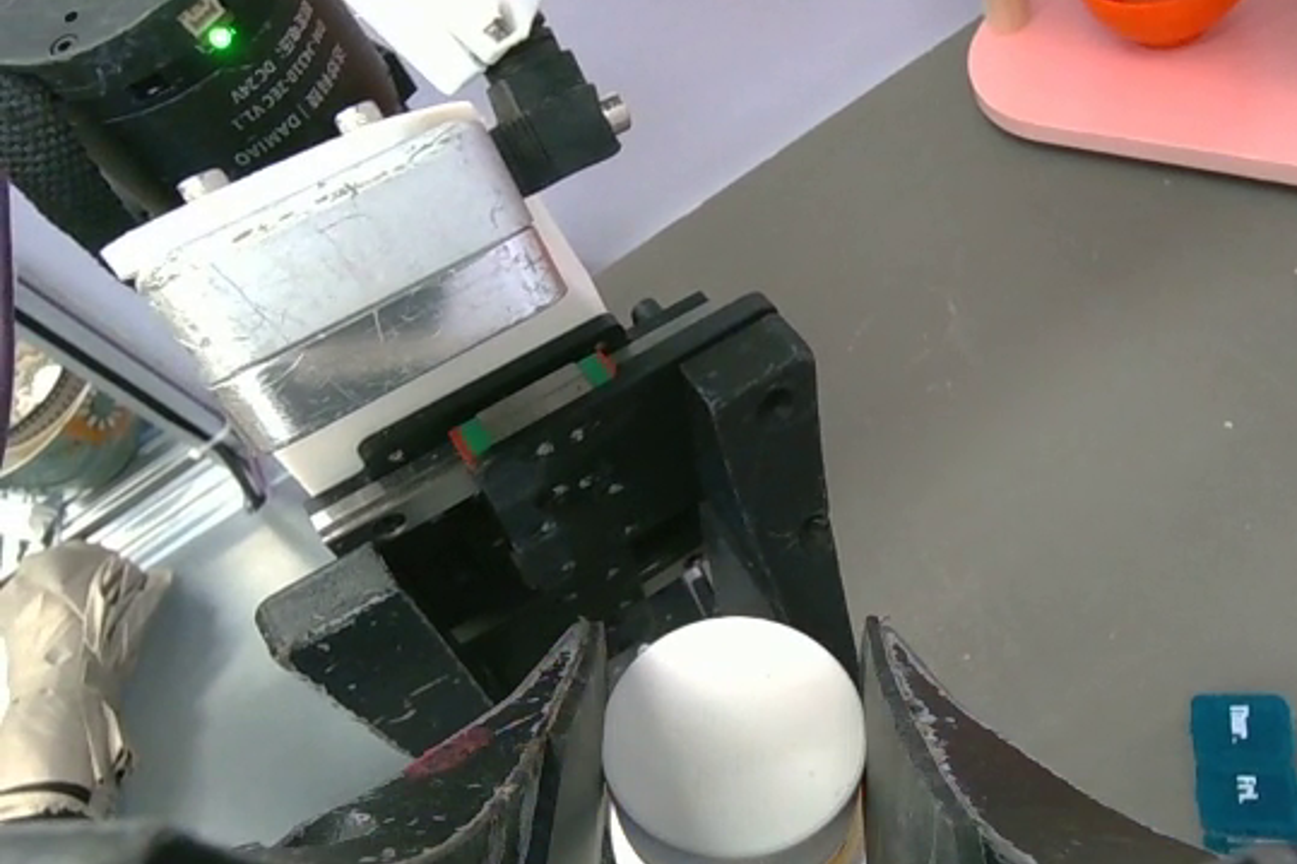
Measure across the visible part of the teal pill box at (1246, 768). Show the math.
True span ≈ 4.0 cm
Edge pixels: (1194, 776), (1294, 762)
Span in pixels = sqrt((1294 - 1194)^2 + (776 - 762)^2) = 101 px
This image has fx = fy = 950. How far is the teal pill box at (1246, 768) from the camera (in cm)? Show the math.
Depth = focal length * true span / span in pixels = 950 * 4.0 / 101 = 37.6 cm
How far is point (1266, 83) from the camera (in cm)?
55.7
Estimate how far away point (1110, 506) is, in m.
0.501
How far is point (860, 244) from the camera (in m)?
0.658
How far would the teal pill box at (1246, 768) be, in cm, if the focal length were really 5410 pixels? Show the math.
Depth = focal length * true span / span in pixels = 5410 * 4.0 / 101 = 214.3 cm
